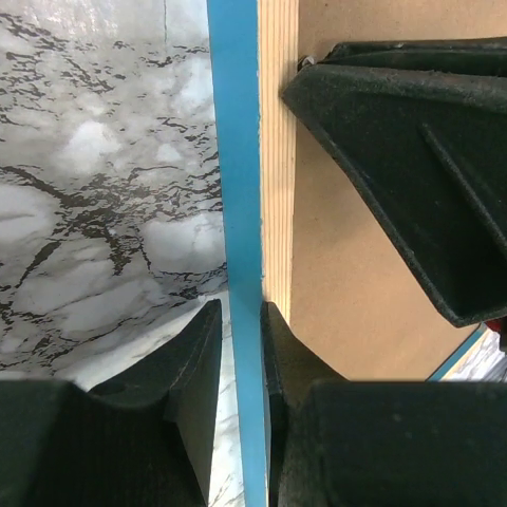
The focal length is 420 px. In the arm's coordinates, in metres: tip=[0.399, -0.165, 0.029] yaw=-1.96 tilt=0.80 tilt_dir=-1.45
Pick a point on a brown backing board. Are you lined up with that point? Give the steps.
Brown backing board: at (362, 312)
Going straight down, the gripper lands at: (215, 293)
Offset right in the image: about 0.092 m
Offset up in the image: about -0.050 m
Image right, in the arm's axes = (cos(yaw), sin(yaw)) = (cos(-1.96), sin(-1.96)) = (-0.379, -0.925)
Image up, in the arm's axes = (-sin(yaw), cos(yaw)) = (0.925, -0.379)
Move = offset right * image right + offset up * image up = 0.092 * (-0.379, -0.925) + (-0.050) * (0.925, -0.379) = (-0.081, -0.066) m
Target = tip + move = (0.399, -0.165) + (-0.081, -0.066) = (0.318, -0.231) m
Length of the move = sqrt((-0.081)^2 + (-0.066)^2) = 0.104 m
Lined up (within 0.02 m)? 0.104 >= 0.02, so no
